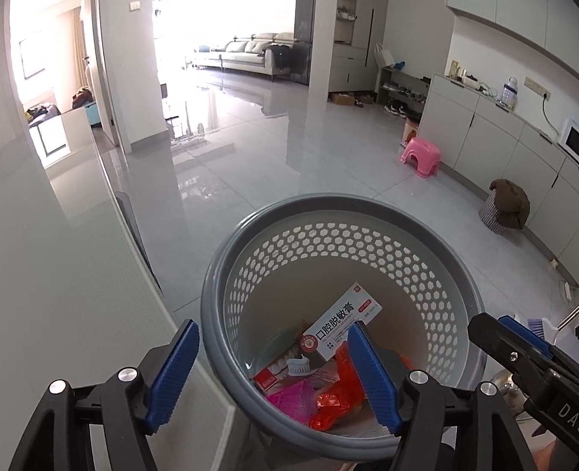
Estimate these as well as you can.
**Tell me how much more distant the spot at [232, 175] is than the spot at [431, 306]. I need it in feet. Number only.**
4.5

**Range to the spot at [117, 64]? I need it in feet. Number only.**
4.5

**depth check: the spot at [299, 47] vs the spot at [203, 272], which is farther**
spot at [299, 47]

